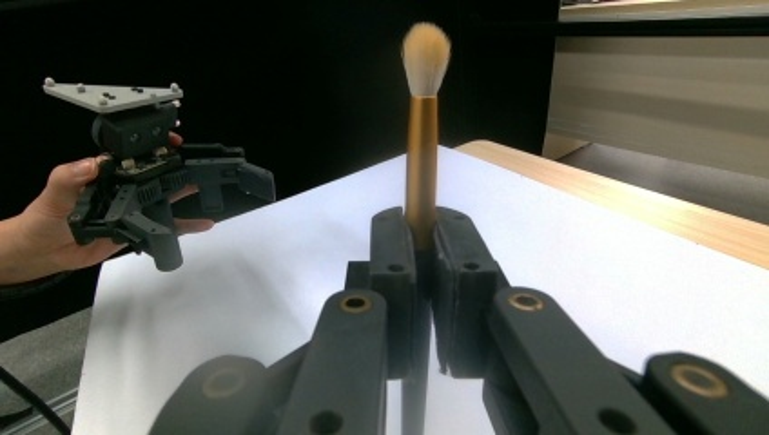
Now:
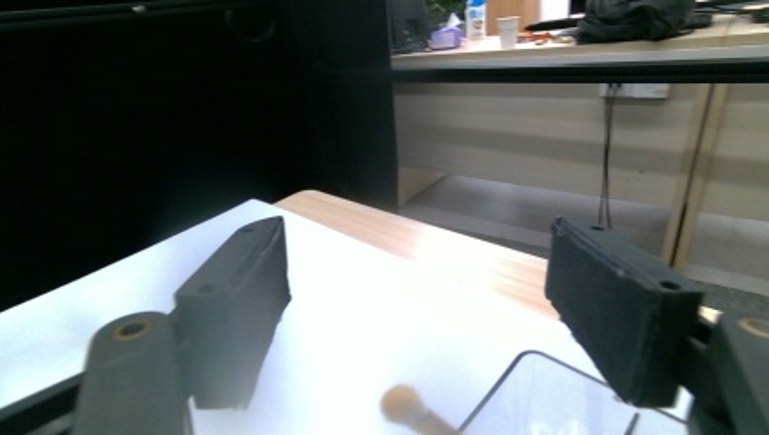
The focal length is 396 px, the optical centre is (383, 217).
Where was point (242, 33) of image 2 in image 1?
out of view
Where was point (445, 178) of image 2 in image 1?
[585, 148]
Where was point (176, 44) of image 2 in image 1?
out of view
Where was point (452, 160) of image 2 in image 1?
[603, 128]
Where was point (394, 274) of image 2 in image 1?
[610, 225]
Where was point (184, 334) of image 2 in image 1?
on the gripper
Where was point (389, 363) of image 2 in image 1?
[628, 305]
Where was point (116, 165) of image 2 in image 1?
[287, 107]
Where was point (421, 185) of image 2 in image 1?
[557, 154]
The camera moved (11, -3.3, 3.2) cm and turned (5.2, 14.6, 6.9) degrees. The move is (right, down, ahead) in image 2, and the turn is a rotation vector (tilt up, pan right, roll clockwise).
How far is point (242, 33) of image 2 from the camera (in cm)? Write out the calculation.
Same point in image 1: out of view, so can't triangulate
Depth by eye ~ 130.9 cm
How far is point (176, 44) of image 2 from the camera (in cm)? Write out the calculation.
Same point in image 1: out of view, so can't triangulate
Depth by eye ~ 114.8 cm
